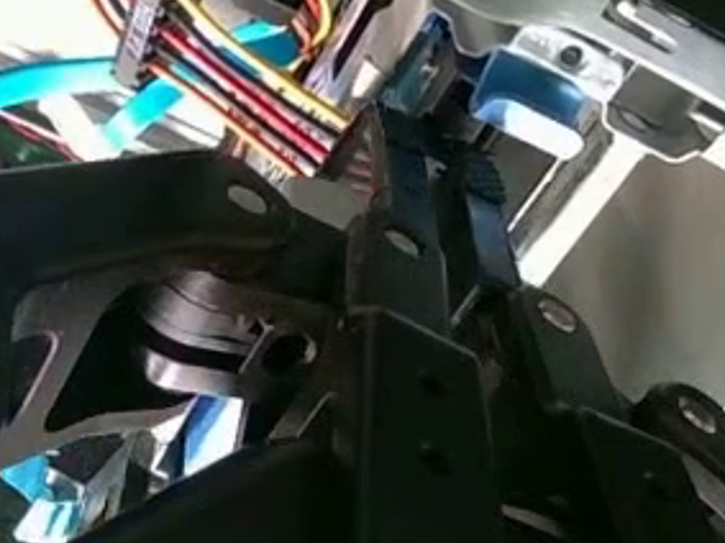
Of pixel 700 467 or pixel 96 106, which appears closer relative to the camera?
pixel 700 467

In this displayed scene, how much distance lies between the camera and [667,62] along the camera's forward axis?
13.3cm

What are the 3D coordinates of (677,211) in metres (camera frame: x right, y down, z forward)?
(0.077, -0.015, 0.248)

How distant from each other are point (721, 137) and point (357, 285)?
2.84 inches

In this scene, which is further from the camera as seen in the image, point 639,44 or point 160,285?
point 639,44

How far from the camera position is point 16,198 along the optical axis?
0.305 feet

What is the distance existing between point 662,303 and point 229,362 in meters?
0.16

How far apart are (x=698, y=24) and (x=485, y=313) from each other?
4.5 centimetres

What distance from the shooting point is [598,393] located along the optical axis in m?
0.12

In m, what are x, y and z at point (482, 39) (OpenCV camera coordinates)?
(0.017, -0.033, 0.146)

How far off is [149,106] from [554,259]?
11.3 centimetres

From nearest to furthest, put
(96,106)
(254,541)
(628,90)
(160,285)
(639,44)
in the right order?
(254,541) → (160,285) → (639,44) → (628,90) → (96,106)

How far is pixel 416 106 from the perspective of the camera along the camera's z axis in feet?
0.51

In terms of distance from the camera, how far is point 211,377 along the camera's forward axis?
0.357 ft

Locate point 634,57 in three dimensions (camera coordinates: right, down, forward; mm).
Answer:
(36, -28, 134)

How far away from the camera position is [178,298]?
106 mm

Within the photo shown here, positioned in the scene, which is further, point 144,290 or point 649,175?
point 649,175

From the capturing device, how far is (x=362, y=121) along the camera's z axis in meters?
0.15

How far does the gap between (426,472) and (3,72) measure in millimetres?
132

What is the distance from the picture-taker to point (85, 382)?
10.4 centimetres

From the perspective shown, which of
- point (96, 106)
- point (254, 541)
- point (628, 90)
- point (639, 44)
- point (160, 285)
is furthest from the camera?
point (96, 106)

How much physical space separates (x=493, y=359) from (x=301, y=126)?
52mm

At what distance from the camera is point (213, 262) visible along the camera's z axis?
105 millimetres
